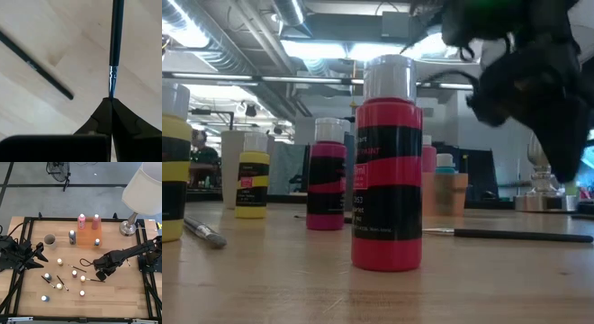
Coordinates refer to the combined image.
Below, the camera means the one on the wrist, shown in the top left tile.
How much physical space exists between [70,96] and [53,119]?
0.046 meters

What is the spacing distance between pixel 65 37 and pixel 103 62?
0.138 feet

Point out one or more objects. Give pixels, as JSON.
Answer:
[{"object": "metal ferrule", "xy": [111, 80]}, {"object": "dark brush", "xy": [114, 40]}]

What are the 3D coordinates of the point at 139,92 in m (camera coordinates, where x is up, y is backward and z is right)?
(-0.012, -0.151, 0.063)

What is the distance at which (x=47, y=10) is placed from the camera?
0.130 metres

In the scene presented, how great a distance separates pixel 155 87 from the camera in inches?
5.71

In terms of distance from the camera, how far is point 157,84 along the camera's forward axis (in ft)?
0.471

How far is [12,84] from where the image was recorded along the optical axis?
0.577 feet

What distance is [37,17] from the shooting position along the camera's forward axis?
0.135 meters

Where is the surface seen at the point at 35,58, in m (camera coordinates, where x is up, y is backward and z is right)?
(0.023, -0.154, -0.045)

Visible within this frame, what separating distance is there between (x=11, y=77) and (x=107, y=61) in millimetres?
107

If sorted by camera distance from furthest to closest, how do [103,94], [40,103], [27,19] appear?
[40,103] > [103,94] > [27,19]

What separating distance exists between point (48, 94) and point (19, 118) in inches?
2.40

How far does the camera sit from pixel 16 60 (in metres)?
0.159

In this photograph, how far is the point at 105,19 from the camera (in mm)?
124

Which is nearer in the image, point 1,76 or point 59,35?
point 59,35

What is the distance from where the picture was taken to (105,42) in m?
0.133

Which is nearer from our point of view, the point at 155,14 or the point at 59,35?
the point at 155,14
